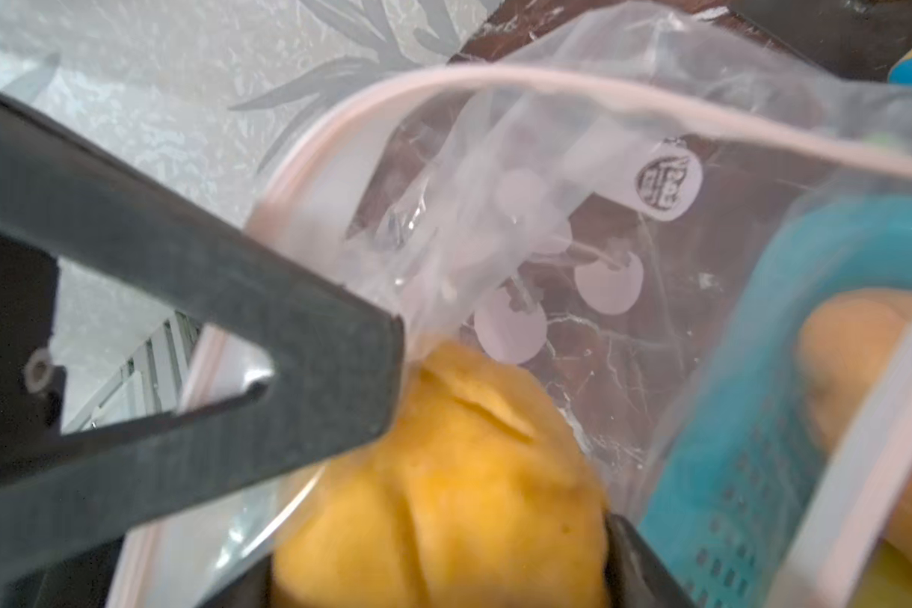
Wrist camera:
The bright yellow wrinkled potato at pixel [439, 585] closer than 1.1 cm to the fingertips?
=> No
